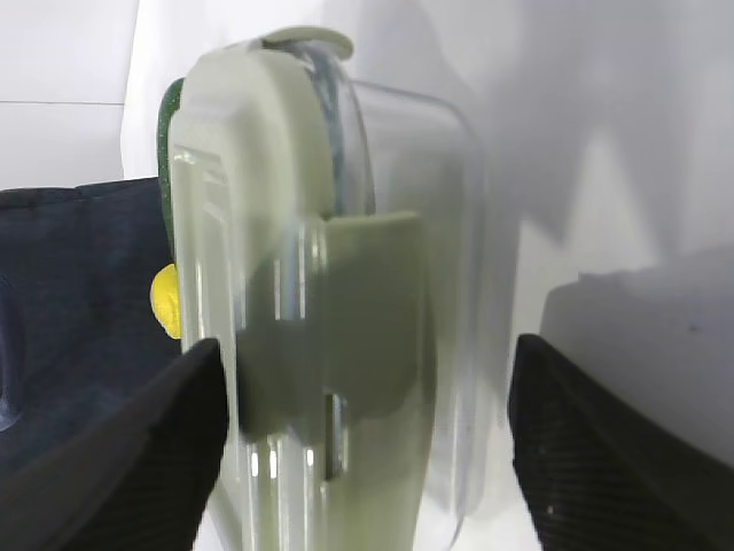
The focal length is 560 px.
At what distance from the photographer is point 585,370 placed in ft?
0.378

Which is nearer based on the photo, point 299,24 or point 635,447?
point 635,447

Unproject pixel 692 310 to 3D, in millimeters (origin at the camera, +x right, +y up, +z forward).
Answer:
(53, -9, 94)

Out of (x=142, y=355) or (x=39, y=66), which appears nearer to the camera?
(x=142, y=355)

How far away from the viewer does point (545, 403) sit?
101 mm

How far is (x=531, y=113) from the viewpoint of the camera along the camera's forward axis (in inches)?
4.71

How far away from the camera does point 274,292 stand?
0.324ft

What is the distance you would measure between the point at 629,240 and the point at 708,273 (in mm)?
15

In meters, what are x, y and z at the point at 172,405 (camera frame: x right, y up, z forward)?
(-0.032, -0.024, 0.091)

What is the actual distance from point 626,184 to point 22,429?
0.416m

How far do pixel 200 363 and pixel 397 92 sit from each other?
0.098 m

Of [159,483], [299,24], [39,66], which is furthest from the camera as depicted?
[39,66]

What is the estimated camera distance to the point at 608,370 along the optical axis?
4.34 inches

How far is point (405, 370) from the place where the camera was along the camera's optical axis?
9.9cm

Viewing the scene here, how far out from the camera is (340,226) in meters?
0.090

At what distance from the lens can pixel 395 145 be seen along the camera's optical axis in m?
0.156

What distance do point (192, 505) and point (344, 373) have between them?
0.121 feet

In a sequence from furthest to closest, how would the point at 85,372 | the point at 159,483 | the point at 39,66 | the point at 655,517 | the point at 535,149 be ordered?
the point at 39,66 > the point at 85,372 > the point at 535,149 > the point at 159,483 > the point at 655,517

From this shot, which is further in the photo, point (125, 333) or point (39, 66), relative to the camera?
point (39, 66)

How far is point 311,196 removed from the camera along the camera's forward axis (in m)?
0.093

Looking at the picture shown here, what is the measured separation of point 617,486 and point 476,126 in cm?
8.6

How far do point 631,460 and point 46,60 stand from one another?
79.6 cm

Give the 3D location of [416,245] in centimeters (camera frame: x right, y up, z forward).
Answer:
(0.8, 0.2, 9.6)
